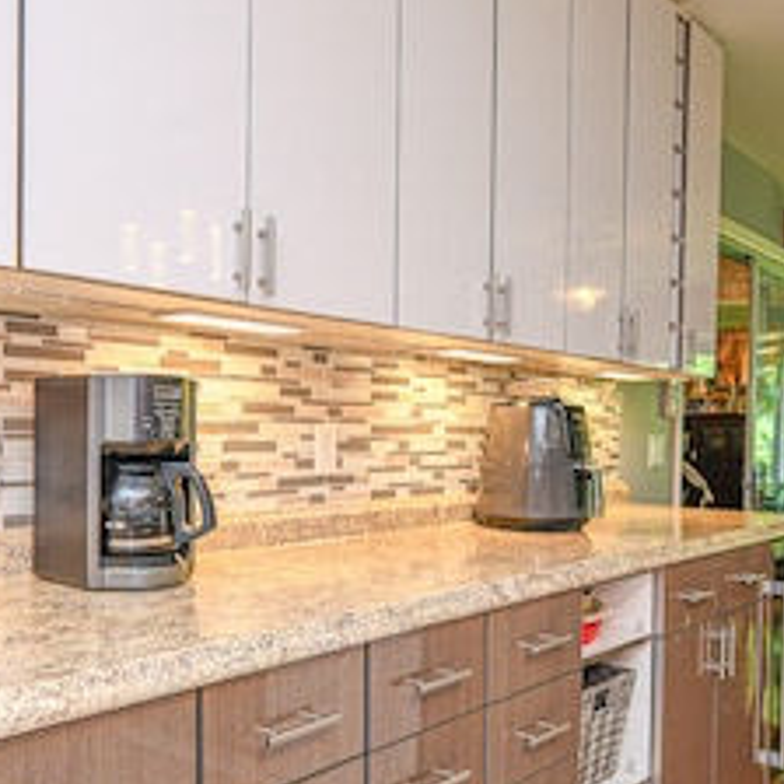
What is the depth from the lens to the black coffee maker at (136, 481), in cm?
148.0
